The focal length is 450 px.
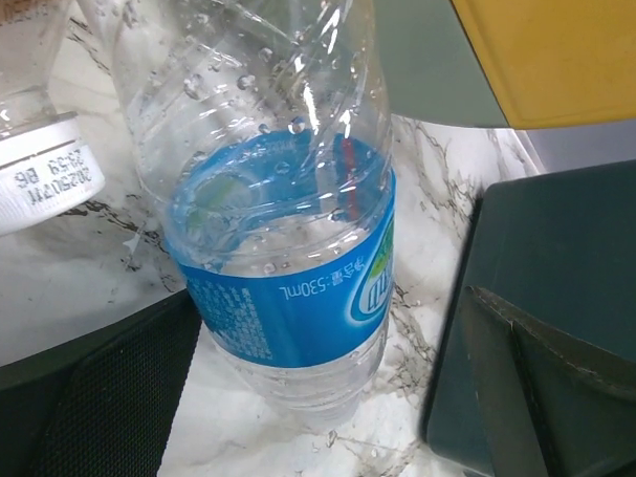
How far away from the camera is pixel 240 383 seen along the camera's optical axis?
0.187 meters

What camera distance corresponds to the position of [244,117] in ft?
0.293

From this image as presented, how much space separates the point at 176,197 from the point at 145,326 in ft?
0.116

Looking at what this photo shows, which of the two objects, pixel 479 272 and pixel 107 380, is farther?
pixel 479 272

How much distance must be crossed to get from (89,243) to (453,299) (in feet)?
0.826

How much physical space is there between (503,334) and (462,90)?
8.4 centimetres

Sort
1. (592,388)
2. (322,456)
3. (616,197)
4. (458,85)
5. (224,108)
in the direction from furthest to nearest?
1. (616,197)
2. (322,456)
3. (458,85)
4. (224,108)
5. (592,388)

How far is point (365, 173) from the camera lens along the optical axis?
105mm

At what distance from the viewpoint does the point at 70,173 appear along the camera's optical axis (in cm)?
9.9

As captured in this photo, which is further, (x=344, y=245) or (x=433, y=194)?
(x=433, y=194)

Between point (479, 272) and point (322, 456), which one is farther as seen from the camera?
point (479, 272)

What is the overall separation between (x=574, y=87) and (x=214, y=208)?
113 millimetres

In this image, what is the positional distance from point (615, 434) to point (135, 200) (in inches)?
5.77

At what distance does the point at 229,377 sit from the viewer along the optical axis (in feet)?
0.600

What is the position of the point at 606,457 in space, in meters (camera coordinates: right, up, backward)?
(0.043, -0.033, -0.064)

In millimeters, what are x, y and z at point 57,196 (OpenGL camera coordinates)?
(-53, 9, -96)

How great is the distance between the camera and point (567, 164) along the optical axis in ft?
1.641

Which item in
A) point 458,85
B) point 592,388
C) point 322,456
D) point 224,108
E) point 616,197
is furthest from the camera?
point 616,197

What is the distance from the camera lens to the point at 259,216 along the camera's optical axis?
0.096 meters

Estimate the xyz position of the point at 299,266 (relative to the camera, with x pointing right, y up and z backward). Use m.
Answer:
(-0.004, -0.006, -0.102)

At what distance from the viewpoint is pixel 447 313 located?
31.9 cm

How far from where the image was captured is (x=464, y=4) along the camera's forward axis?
12.2 cm

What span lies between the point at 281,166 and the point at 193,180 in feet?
0.060
